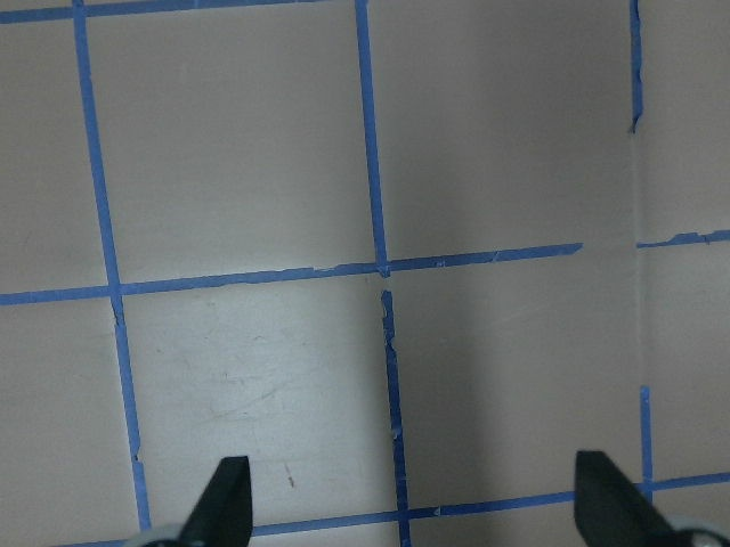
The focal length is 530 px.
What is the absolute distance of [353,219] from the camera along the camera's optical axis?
47.4 cm

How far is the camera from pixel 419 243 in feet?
1.571

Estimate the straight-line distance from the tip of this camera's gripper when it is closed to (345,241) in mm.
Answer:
328

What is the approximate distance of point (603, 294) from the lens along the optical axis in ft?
1.619

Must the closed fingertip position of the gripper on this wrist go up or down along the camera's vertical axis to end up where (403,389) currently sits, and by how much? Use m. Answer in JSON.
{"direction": "down", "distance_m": 0.050}

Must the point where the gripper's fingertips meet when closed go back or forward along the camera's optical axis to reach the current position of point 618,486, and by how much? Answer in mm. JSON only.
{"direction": "back", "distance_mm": 37}

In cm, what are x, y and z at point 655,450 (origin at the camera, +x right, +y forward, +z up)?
(27.8, 51.2, -17.3)

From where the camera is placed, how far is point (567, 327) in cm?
49.4

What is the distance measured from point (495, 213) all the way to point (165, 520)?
41.8 centimetres

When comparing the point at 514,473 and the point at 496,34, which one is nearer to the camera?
the point at 496,34

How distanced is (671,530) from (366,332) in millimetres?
379

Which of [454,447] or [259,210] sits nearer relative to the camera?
[259,210]

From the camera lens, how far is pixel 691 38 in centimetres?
47.4

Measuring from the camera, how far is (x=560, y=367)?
49.8 cm

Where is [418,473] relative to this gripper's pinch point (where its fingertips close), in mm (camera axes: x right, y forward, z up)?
(34, 340, -132)

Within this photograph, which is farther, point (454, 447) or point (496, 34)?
point (454, 447)

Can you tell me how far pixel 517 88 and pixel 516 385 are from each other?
0.895 feet

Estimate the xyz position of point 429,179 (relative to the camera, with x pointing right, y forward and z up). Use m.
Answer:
(0.053, 0.474, 0.084)

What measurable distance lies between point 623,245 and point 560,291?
0.236ft

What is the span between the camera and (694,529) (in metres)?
0.523

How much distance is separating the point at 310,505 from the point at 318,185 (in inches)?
11.79

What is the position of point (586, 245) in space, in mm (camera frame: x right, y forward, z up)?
(200, 488, 25)

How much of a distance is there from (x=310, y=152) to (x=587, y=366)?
0.326 meters

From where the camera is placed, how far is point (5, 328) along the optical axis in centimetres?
46.6

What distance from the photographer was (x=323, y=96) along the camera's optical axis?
1.514 feet
